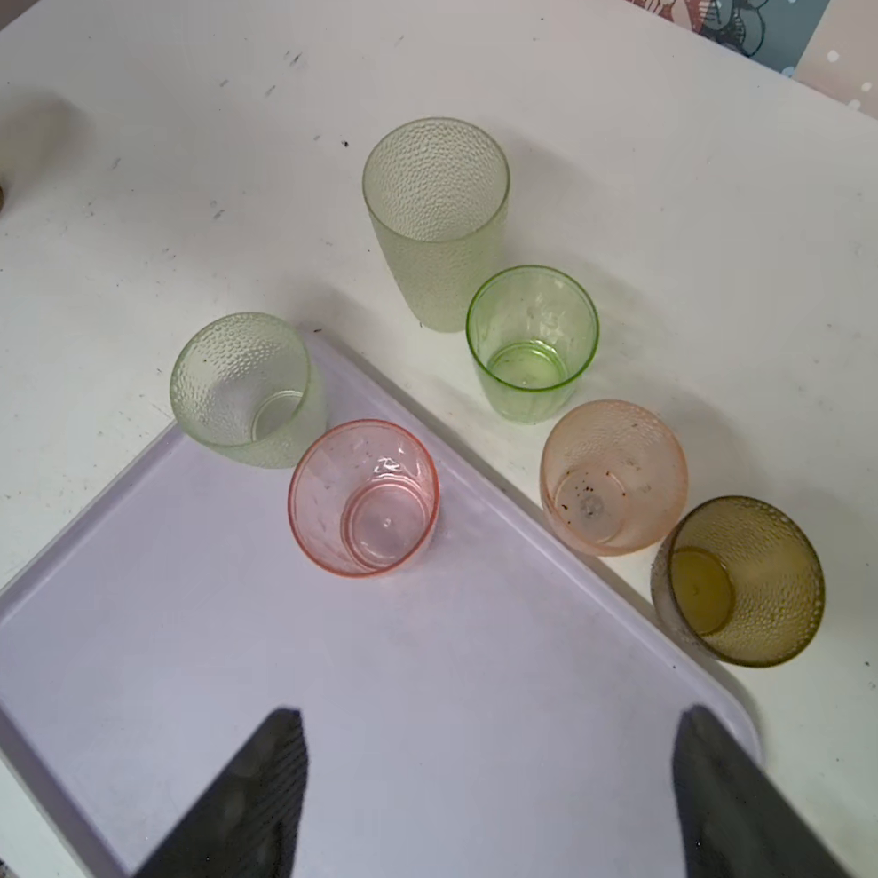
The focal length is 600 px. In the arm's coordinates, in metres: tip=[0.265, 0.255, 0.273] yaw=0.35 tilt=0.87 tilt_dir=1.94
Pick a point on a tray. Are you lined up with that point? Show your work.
Tray: pixel (490, 694)
Spot straight below the gripper: (497, 689)
Error right in the picture ≈ -0.004 m
Error up in the picture ≈ -0.002 m
Picture right, in the arm's axes = (cos(yaw), sin(yaw)) = (cos(0.35), sin(0.35)) = (0.939, 0.343)
Picture up, in the arm's axes = (-sin(yaw), cos(yaw)) = (-0.343, 0.939)
Move = error right × picture right + error up × picture up = -0.004 × (0.939, 0.343) + (-0.002) × (-0.343, 0.939) = (-0.003, -0.003) m
New position = tip + move = (0.265, 0.255) + (-0.003, -0.003) = (0.262, 0.252) m
Length of the move = √((-0.003)² + (-0.003)²) = 0.004 m
Lined up (within 0.02 m)? 0.004 < 0.02, so yes
